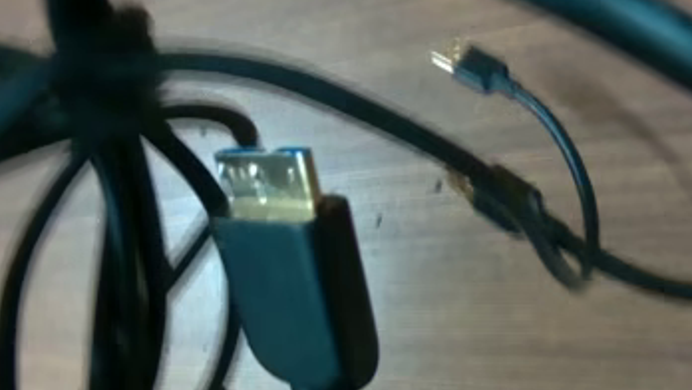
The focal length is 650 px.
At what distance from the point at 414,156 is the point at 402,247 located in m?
0.049

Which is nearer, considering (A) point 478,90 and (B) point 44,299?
(A) point 478,90

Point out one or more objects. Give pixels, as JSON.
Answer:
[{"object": "gold-tipped plug", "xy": [287, 267]}]

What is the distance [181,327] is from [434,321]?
164 millimetres

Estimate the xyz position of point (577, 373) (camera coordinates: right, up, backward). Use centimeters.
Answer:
(10.7, -8.3, -29.3)

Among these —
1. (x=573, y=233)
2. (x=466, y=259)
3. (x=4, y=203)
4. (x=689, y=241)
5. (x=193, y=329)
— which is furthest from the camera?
(x=4, y=203)

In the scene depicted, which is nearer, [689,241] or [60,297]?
[689,241]

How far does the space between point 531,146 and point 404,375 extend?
0.132m

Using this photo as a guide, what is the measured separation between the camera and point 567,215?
30.8cm

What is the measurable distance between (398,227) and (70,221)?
0.247 metres

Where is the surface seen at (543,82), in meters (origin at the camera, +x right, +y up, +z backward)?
(0.097, 0.055, -0.324)

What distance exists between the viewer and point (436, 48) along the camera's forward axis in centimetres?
35.2

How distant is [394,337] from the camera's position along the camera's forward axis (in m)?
0.335

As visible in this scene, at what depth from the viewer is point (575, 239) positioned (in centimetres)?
30.3

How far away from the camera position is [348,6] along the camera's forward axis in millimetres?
381

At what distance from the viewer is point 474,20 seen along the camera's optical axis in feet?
1.135

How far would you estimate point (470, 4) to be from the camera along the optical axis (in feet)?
1.144

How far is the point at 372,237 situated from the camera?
1.149 ft
